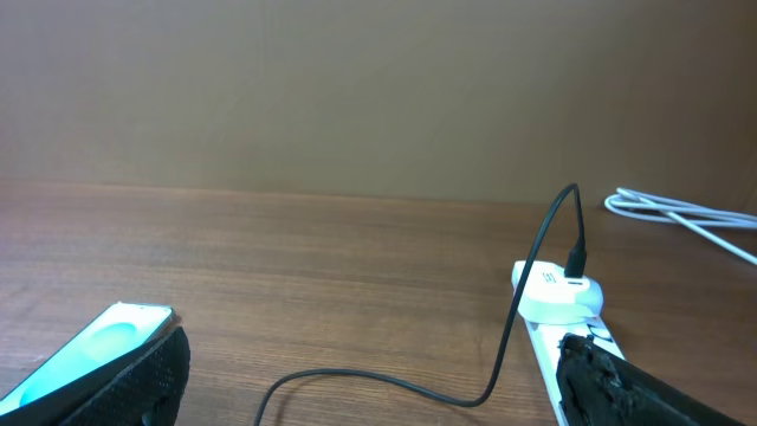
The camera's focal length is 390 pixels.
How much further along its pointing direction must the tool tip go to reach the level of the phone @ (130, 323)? 20.4 cm
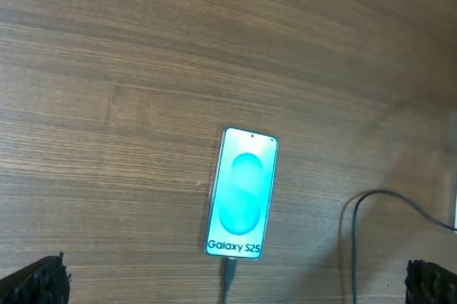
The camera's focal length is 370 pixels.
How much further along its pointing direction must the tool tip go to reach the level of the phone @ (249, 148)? 31.2 cm
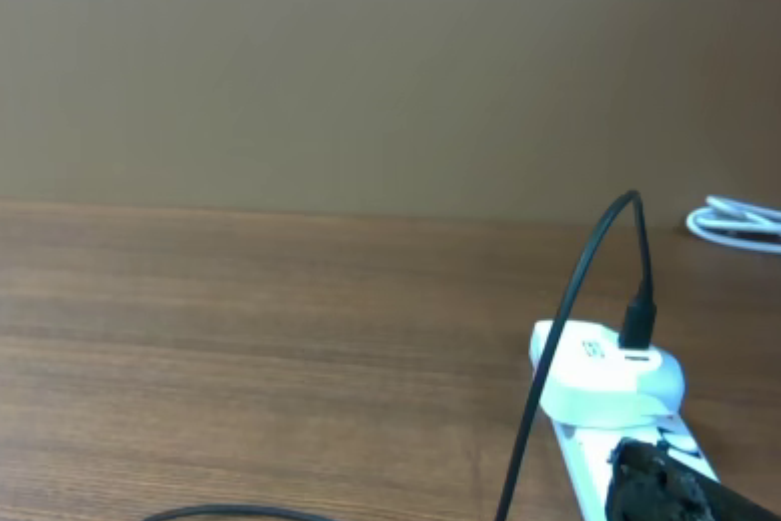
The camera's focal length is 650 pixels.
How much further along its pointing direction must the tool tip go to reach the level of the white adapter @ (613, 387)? 19.1 cm
